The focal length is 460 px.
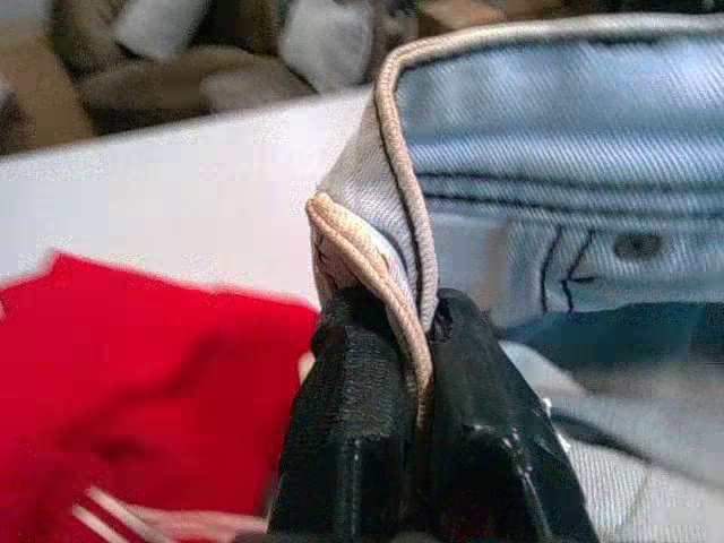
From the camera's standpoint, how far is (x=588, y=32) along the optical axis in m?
0.076

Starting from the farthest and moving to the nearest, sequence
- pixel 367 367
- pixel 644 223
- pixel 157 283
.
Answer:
pixel 157 283 → pixel 644 223 → pixel 367 367

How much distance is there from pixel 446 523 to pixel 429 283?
3.5 cm

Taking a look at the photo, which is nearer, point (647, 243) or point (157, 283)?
point (647, 243)

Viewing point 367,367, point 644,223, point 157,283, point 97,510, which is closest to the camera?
point 367,367

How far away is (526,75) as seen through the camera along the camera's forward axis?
0.080 m

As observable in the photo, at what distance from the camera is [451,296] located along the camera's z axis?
8.0 cm

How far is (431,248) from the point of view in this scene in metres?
0.077

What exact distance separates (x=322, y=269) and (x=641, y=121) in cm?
6.3

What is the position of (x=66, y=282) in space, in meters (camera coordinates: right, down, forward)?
(-0.217, 0.007, 0.332)

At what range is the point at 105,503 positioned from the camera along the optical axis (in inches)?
6.97

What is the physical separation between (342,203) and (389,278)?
1.8 centimetres

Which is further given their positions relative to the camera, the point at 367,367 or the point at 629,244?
the point at 629,244

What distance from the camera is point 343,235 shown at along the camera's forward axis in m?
0.075

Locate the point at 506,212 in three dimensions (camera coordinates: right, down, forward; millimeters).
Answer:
(28, -12, 94)

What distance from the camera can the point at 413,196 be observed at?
7.6 cm

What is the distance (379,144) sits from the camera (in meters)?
0.080

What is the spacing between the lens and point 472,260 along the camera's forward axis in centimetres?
10.1

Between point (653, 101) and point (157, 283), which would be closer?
point (653, 101)

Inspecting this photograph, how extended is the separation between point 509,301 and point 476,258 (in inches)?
0.62

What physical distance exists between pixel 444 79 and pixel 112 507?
0.191m

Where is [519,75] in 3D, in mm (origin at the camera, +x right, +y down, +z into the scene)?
(27, -34, 80)
